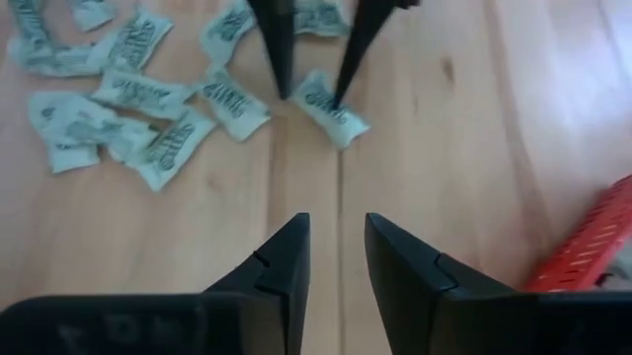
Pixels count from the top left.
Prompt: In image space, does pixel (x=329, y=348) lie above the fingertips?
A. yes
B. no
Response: B

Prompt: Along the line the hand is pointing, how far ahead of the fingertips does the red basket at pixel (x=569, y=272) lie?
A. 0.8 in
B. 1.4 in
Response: B

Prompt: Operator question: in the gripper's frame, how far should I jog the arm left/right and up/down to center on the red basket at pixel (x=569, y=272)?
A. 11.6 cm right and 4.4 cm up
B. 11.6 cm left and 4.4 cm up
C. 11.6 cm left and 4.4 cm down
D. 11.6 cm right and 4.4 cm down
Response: D

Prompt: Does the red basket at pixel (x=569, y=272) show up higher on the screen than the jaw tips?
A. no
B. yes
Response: A

